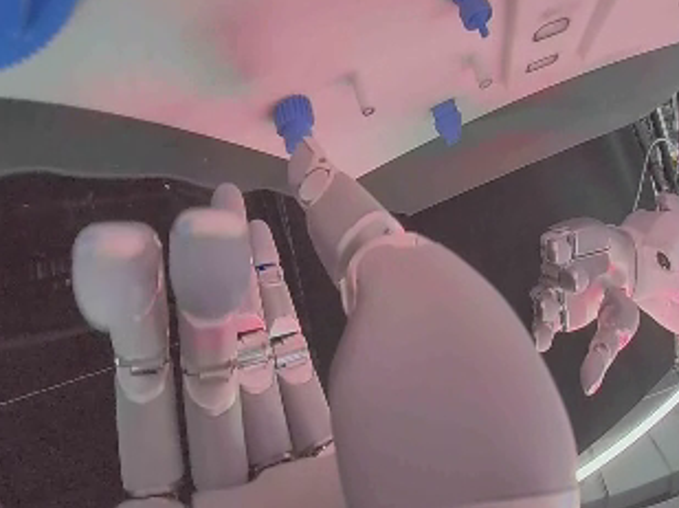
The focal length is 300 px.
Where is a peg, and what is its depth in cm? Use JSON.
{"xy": [293, 115], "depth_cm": 14.1}
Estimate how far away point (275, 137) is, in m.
0.18
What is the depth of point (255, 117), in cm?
15.0
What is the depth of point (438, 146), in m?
0.30
